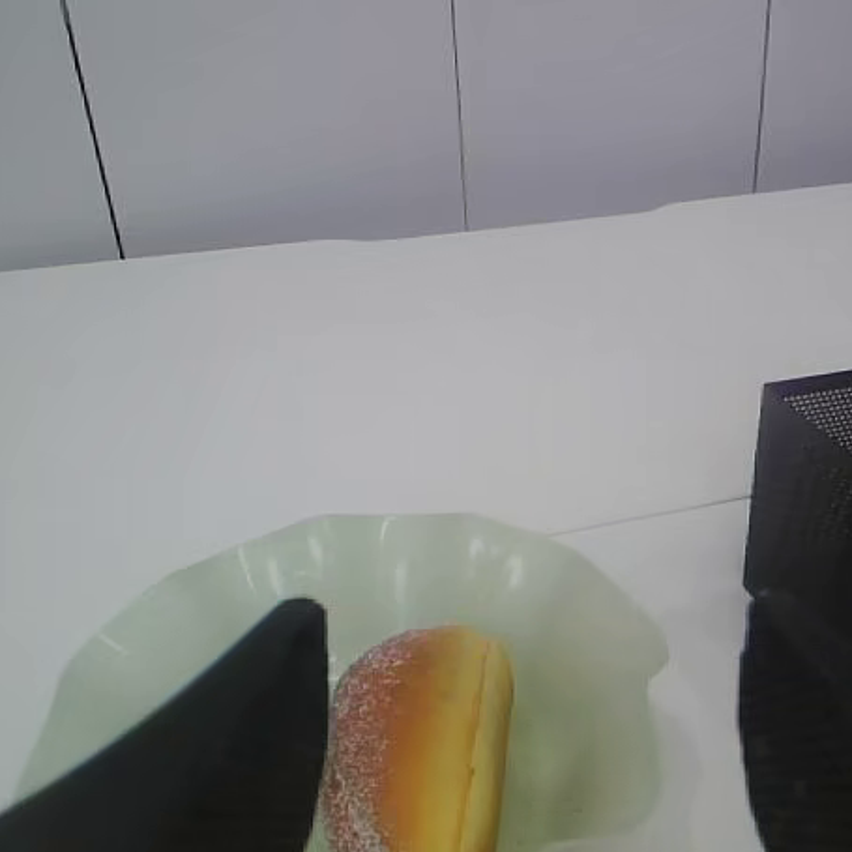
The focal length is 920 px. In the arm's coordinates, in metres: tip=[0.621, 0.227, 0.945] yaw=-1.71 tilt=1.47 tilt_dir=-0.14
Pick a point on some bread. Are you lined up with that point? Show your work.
Bread: pixel (418, 744)
Where the gripper would land if it went straight down: below the picture
Offset right in the picture: about -0.035 m
Offset up in the picture: about 0.123 m
Picture right, in the arm's axes = (cos(yaw), sin(yaw)) = (cos(-1.71), sin(-1.71)) = (-0.139, -0.990)
Picture up, in the arm's axes = (-sin(yaw), cos(yaw)) = (0.990, -0.139)
Move = offset right * picture right + offset up * picture up = -0.035 * (-0.139, -0.990) + 0.123 * (0.990, -0.139) = (0.127, 0.018) m
Goal = tip + move = (0.621, 0.227) + (0.127, 0.018) = (0.748, 0.245) m
Distance to move = sqrt(0.127^2 + 0.018^2) = 0.128 m
Lined up (within 0.02 m)? 0.128 >= 0.02, so no
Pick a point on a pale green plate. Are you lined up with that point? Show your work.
Pale green plate: pixel (390, 575)
Where the gripper would land if it went straight down: below the picture
Offset right in the picture: about -0.063 m
Offset up in the picture: about 0.251 m
Picture right, in the arm's axes = (cos(yaw), sin(yaw)) = (cos(-1.71), sin(-1.71)) = (-0.139, -0.990)
Picture up, in the arm's axes = (-sin(yaw), cos(yaw)) = (0.990, -0.139)
Move = offset right * picture right + offset up * picture up = -0.063 * (-0.139, -0.990) + 0.251 * (0.990, -0.139) = (0.257, 0.027) m
Goal = tip + move = (0.621, 0.227) + (0.257, 0.027) = (0.878, 0.254) m
Distance to move = sqrt(0.257^2 + 0.027^2) = 0.258 m
Lined up (within 0.02 m)? 0.258 >= 0.02, so no
